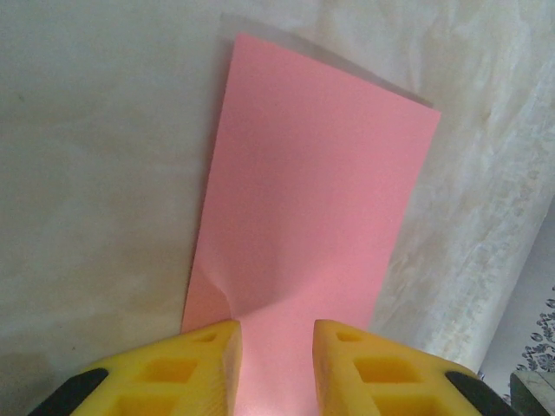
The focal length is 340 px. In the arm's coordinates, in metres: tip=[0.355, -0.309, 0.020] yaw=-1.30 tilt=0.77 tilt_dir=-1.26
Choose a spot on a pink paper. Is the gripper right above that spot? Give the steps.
Pink paper: at (321, 149)
Spot straight below the gripper: (256, 321)
Error right in the image ~ 0.023 m
Error up in the image ~ 0.046 m
Image right, in the arm's axes = (cos(yaw), sin(yaw)) = (cos(-1.30), sin(-1.30)) = (0.267, -0.964)
Image up, in the arm's axes = (-sin(yaw), cos(yaw)) = (0.964, 0.267)
Move = error right * image right + error up * image up = 0.023 * (0.267, -0.964) + 0.046 * (0.964, 0.267) = (0.050, -0.010) m
Target = tip + move = (0.355, -0.309) + (0.050, -0.010) = (0.405, -0.319) m
Distance to move = sqrt(0.050**2 + (-0.010)**2) = 0.051 m
Lined up (within 0.02 m)? 0.051 >= 0.02, so no
